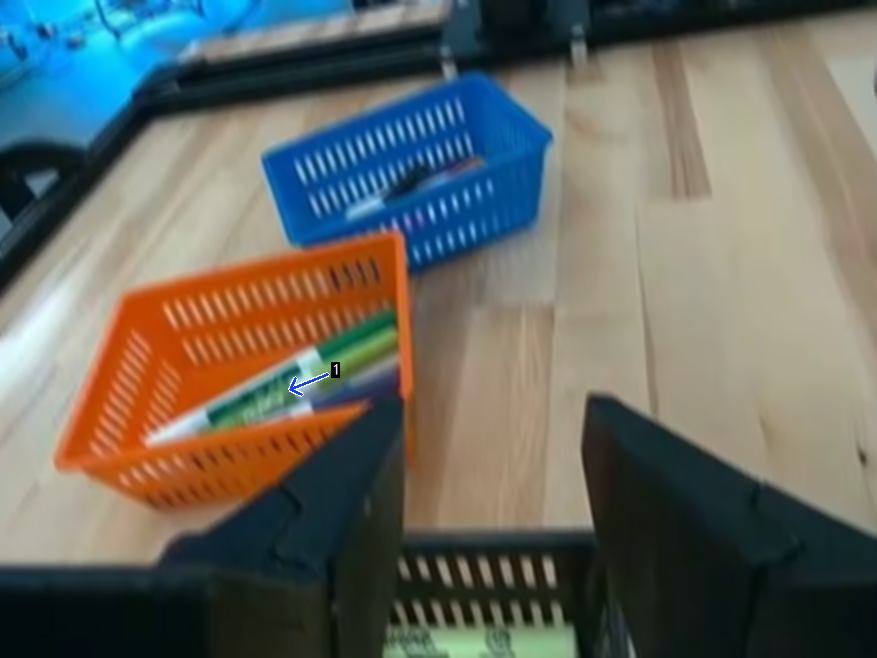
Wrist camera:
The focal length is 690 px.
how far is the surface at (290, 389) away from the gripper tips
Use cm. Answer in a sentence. From the end effector fingertips to the surface at (290, 389) it is 23.3 cm.
